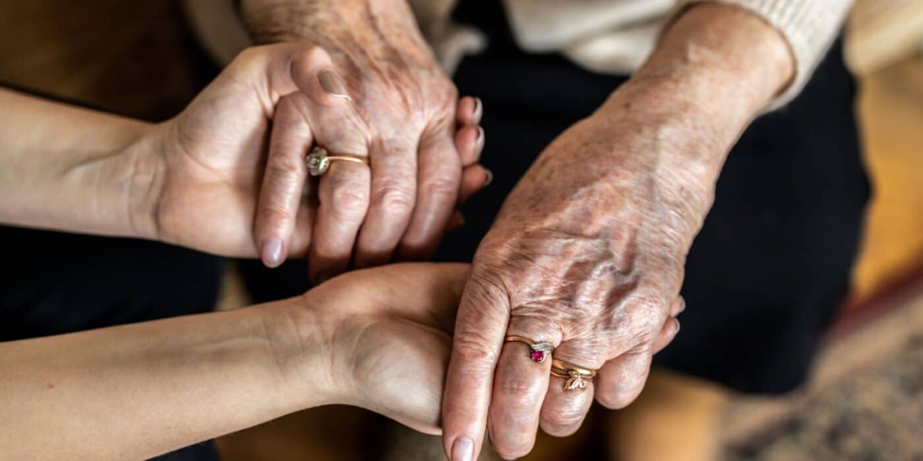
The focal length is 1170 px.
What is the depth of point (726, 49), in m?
0.408
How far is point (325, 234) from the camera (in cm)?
38.4
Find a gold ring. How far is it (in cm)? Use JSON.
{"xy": [325, 161], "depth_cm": 38.4}
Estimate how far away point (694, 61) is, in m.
0.404
